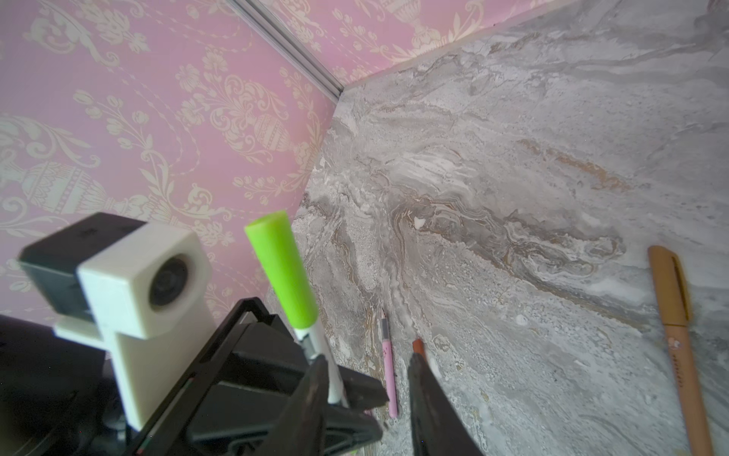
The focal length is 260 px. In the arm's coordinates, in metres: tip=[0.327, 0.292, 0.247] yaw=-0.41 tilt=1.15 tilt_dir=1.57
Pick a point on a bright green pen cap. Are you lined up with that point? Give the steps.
Bright green pen cap: pixel (284, 268)
Going straight down, the gripper lands at: (526, 379)
Error right in the picture: about 0.003 m
Error up in the picture: about 0.024 m
Picture right, in the arm's axes = (cos(yaw), sin(yaw)) = (cos(-0.41), sin(-0.41)) = (0.917, -0.399)
Picture up, in the arm's axes = (-sin(yaw), cos(yaw)) = (0.399, 0.917)
Move = error right * picture right + error up * picture up = 0.003 * (0.917, -0.399) + 0.024 * (0.399, 0.917) = (0.012, 0.021) m
Goal = tip + move = (0.327, 0.292) + (0.012, 0.021) = (0.339, 0.313) m
Distance to move = sqrt(0.012^2 + 0.021^2) = 0.024 m
Lined up (within 0.02 m)? 0.024 >= 0.02, so no
